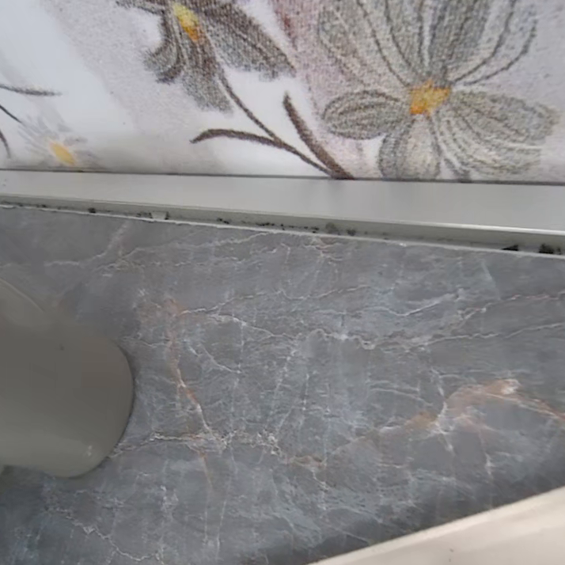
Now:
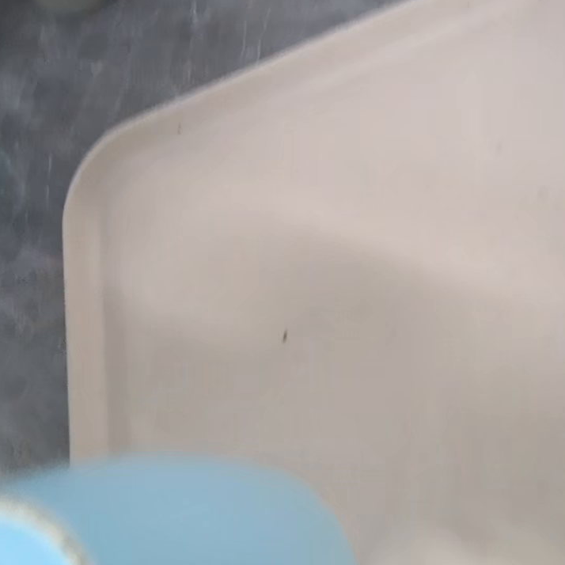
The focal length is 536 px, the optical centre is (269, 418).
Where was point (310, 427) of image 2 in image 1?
out of view
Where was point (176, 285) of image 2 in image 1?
out of view
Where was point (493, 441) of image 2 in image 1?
out of view
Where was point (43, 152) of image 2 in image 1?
out of view
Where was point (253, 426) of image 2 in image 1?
out of view
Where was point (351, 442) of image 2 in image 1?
out of view
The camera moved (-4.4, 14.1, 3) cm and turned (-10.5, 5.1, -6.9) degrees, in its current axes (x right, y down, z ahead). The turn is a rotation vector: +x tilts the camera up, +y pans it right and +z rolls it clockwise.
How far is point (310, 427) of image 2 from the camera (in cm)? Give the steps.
Same point in image 1: out of view, so can't triangulate
Depth by eye ≈ 18.0 cm
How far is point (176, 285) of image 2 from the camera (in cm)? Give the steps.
Same point in image 1: out of view, so can't triangulate
Depth by eye ≈ 21.0 cm
